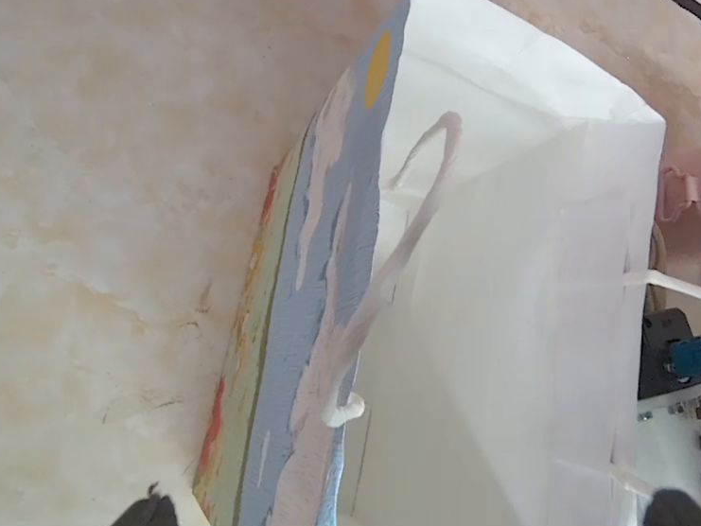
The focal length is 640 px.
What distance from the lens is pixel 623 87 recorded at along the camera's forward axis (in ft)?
0.823

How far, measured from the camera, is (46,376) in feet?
1.360

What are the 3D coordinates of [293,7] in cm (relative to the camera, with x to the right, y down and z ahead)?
(-4.4, -19.3, 49.2)

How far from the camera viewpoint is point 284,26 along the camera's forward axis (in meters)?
0.488

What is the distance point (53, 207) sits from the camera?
1.389ft

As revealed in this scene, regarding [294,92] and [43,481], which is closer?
[43,481]

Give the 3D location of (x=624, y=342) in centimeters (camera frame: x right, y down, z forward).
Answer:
(10.6, 2.8, 24.1)

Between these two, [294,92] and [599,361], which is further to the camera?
[294,92]

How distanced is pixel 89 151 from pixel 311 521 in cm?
31.8

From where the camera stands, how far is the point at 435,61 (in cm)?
26.9

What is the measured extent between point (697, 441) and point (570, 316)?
6.6cm

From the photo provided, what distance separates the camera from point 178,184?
17.73 inches

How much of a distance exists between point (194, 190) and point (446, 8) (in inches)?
10.52

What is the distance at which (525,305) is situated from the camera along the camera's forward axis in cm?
30.7

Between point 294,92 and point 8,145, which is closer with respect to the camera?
point 8,145

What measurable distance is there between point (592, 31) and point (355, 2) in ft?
0.836

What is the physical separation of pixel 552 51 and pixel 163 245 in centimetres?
29.5

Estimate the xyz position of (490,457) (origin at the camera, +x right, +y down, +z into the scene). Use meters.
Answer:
(0.069, 0.085, 0.315)

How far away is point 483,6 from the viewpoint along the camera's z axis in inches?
9.16

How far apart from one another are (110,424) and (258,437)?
0.176 metres

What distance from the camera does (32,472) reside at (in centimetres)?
40.8

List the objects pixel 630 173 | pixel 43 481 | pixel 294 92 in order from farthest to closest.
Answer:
pixel 294 92
pixel 43 481
pixel 630 173

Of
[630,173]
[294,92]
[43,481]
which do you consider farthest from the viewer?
[294,92]
